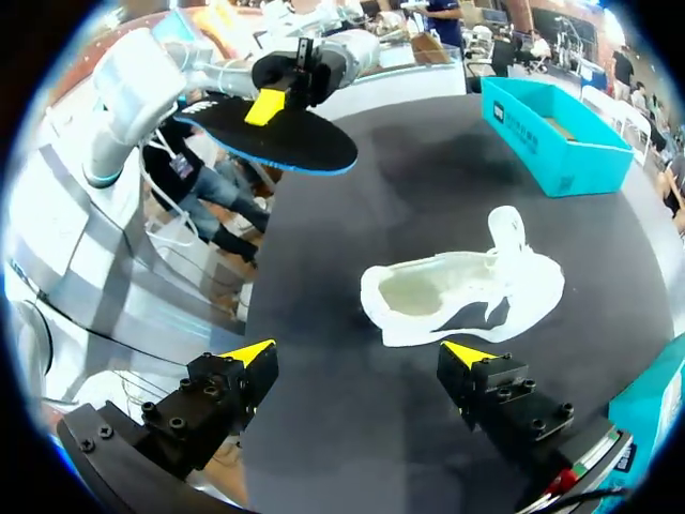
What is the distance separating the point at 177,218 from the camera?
0.885 m

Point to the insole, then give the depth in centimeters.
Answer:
(268,134), 15.9 centimeters

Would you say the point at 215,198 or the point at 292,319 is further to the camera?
the point at 215,198

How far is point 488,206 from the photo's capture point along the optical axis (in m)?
0.362

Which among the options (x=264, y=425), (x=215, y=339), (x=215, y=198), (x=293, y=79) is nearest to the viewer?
(x=293, y=79)

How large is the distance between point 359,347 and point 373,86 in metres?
1.250

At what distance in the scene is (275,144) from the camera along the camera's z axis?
0.156 metres

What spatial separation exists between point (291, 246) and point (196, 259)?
852mm

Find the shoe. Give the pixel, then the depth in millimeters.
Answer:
(460,293), 205 millimeters

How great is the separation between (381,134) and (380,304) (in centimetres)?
55.3

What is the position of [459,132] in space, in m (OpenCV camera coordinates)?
(0.279, -0.358, 0.493)

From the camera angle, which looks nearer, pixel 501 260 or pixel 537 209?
pixel 501 260

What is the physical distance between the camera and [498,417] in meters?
0.048

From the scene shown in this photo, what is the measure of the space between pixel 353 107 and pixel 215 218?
1.062 meters

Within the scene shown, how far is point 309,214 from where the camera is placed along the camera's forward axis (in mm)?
494

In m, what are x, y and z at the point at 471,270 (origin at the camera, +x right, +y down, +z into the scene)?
(0.127, 0.008, 0.228)

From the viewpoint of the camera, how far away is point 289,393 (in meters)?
0.310

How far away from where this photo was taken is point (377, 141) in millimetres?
567

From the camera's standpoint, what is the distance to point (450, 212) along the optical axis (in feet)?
1.254
